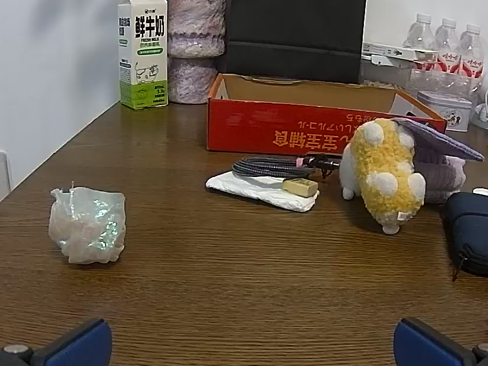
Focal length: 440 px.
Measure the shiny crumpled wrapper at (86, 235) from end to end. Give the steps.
Real size ≈ 5.9 cm
Edges: (86, 187), (86, 264)
Apparent size = 264 - 187 = 77 px
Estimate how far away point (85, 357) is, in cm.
11.9
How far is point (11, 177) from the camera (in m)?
1.051
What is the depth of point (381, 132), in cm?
39.8
